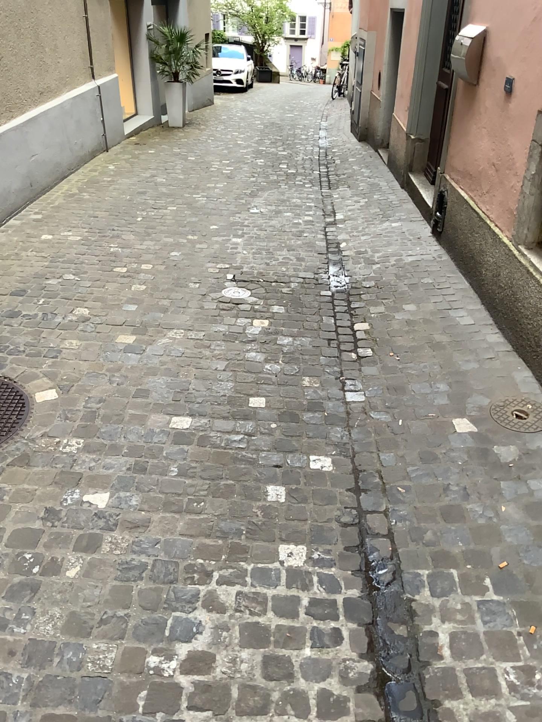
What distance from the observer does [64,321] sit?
134 inches

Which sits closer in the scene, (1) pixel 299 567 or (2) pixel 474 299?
(1) pixel 299 567

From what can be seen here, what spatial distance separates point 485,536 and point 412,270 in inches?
98.0

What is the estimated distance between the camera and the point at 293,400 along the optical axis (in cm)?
281

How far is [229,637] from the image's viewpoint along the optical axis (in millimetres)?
1715

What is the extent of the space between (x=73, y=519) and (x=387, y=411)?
1404 mm

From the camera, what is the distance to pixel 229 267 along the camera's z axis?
4246 mm

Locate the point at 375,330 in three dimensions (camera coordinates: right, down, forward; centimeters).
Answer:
(61, -13, 343)

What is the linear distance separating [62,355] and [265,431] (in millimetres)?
1201

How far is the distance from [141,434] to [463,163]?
290 centimetres

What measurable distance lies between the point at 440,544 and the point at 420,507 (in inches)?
7.1

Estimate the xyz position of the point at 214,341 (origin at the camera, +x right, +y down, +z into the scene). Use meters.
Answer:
(-0.30, -0.07, 3.28)

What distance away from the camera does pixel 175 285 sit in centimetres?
394

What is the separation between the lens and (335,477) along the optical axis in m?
2.35

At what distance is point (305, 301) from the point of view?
379 centimetres

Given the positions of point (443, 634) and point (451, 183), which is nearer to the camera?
point (443, 634)

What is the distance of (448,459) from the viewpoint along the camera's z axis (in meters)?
2.40

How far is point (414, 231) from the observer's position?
4945mm

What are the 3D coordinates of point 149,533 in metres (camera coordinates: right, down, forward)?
(-0.41, 0.62, 2.05)

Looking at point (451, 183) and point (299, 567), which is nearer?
point (299, 567)

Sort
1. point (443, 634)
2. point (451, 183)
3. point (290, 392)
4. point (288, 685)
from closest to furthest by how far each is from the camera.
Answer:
point (288, 685)
point (443, 634)
point (290, 392)
point (451, 183)

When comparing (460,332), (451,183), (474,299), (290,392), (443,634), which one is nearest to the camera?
(443,634)

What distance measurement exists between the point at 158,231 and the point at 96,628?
3.65 m
